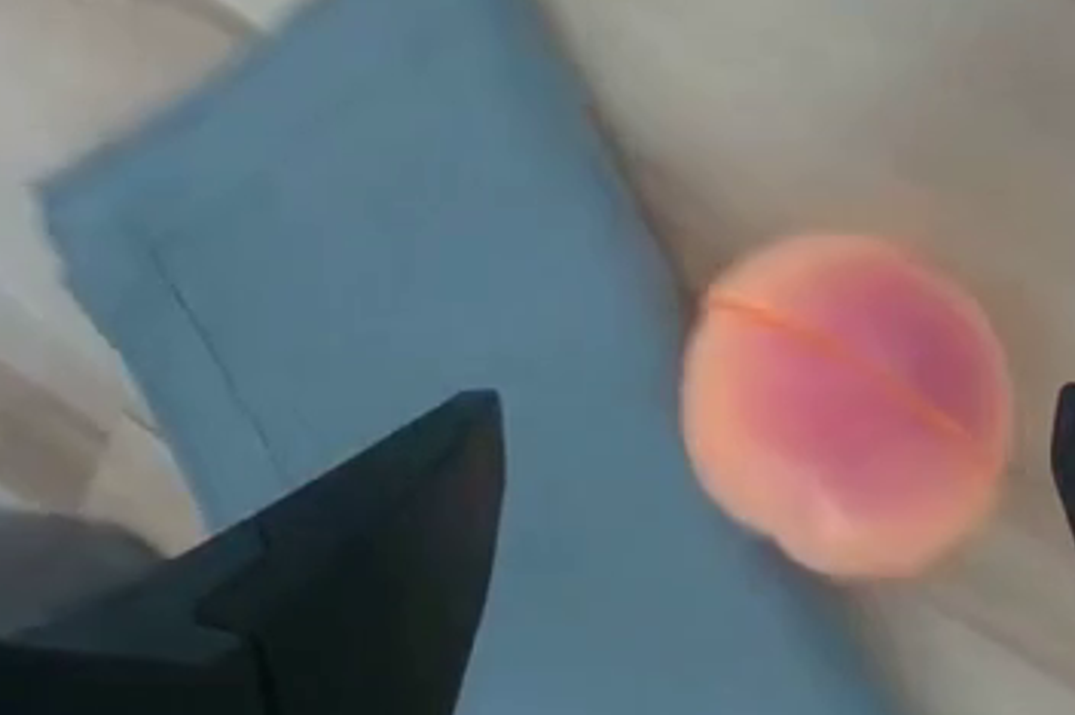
farther of the peach-coloured toy fruit at x=844, y=359 and the grey-blue cloth at x=355, y=242 = The grey-blue cloth
the peach-coloured toy fruit at x=844, y=359–the grey-blue cloth at x=355, y=242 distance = 99 mm
the peach-coloured toy fruit at x=844, y=359 real width = 49 mm
